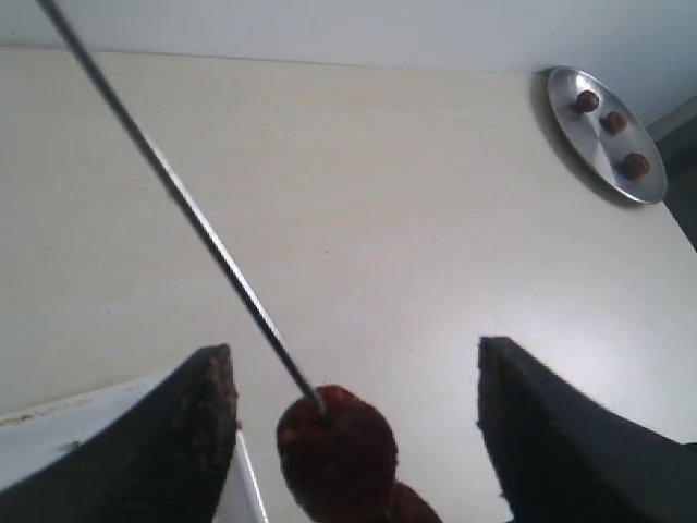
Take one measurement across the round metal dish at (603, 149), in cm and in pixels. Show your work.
Physical size ~ 21.1 cm
Opposite edges: (550, 73), (664, 197)
Size in the image = sqrt((664 - 550)**2 + (197 - 73)**2) = 168 px
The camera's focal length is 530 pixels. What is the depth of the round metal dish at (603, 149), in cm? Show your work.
Distance from the camera = focal length * physical size / size in the image = 530 * 21.1 / 168 = 66.6 cm
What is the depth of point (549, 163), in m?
0.595
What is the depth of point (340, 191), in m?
0.404
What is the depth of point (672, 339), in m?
0.548
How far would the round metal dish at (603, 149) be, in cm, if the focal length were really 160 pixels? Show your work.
Distance from the camera = focal length * physical size / size in the image = 160 * 21.1 / 168 = 20.1 cm
